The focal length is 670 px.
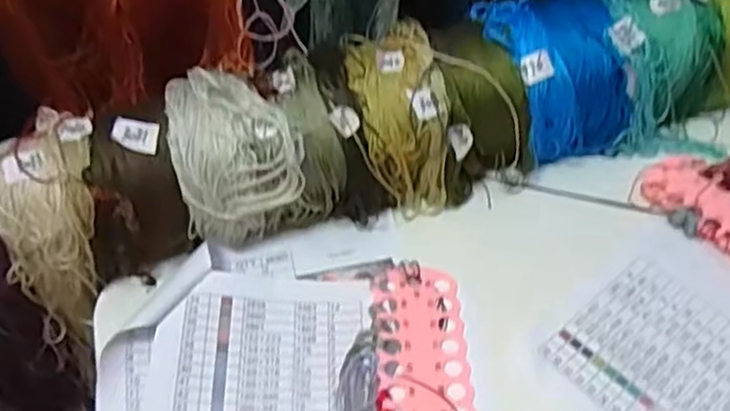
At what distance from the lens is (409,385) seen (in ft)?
1.32

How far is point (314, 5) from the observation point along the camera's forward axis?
1.869 ft

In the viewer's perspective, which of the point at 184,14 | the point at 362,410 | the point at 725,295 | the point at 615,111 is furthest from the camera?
the point at 184,14

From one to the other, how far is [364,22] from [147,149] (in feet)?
0.79

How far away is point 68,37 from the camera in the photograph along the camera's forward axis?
0.52 metres

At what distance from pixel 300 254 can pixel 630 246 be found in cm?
23.6

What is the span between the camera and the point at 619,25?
1.551 feet

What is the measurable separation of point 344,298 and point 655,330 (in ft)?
0.68

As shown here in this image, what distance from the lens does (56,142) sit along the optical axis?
425 millimetres

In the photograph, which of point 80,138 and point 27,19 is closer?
point 80,138

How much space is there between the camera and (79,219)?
0.42m

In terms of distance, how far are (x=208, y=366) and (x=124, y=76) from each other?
0.846ft

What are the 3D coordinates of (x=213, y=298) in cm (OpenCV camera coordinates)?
(-9.7, 6.0, 43.2)

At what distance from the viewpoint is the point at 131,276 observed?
463 millimetres

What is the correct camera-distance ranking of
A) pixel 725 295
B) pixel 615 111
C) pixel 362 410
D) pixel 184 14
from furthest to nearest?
pixel 184 14, pixel 615 111, pixel 725 295, pixel 362 410

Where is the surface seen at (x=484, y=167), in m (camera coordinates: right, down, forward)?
(0.087, -0.028, 0.487)

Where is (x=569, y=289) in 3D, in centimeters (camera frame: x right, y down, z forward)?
(14.0, 5.7, 45.0)

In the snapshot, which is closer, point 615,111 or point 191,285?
point 191,285

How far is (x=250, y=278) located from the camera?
0.45 m

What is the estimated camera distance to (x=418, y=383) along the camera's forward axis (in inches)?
15.91

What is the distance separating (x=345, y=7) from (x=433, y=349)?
29.8cm

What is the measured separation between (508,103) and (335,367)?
0.21 meters

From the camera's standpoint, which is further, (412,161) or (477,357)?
(412,161)
